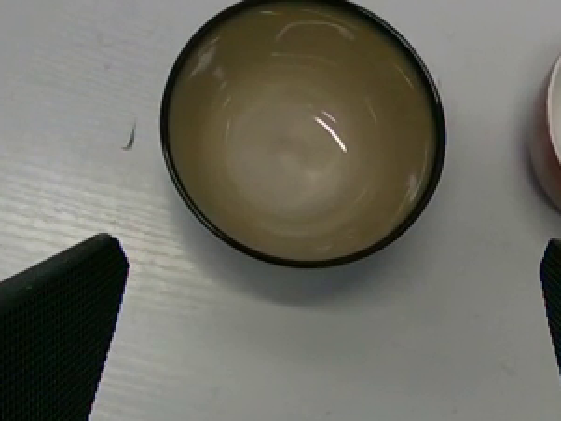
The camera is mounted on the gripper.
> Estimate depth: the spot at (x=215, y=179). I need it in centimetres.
In camera coordinates, the spot at (x=215, y=179) has a depth of 34.2 centimeters.
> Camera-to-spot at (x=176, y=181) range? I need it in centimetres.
In this image, the depth of the spot at (x=176, y=181) is roughly 29.9 centimeters.
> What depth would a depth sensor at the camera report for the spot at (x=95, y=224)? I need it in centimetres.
The camera sees the spot at (x=95, y=224) at a depth of 35.6 centimeters.
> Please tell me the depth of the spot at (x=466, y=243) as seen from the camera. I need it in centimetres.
Relative to the camera, the spot at (x=466, y=243) sits at a depth of 38.0 centimeters.
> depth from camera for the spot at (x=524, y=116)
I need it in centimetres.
The spot at (x=524, y=116) appears at a camera distance of 39.9 centimeters.
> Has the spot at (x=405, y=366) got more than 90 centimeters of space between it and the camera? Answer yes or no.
no
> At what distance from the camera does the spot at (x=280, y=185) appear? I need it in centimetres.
In camera coordinates, the spot at (x=280, y=185) has a depth of 35.8 centimeters.
